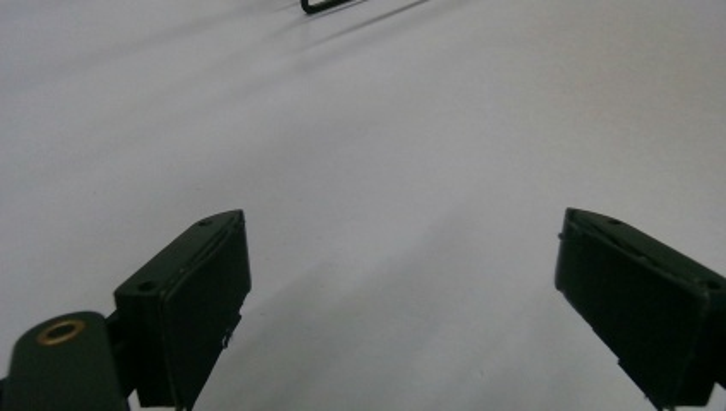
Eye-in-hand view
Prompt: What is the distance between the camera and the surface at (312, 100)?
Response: Roughly 0.181m

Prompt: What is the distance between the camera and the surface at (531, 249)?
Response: Roughly 0.144m

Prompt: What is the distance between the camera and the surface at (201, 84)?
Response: Roughly 0.182m

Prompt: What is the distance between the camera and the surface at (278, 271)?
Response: Roughly 0.133m

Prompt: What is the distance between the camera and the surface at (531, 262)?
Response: Roughly 0.141m

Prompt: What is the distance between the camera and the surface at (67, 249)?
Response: Roughly 0.132m

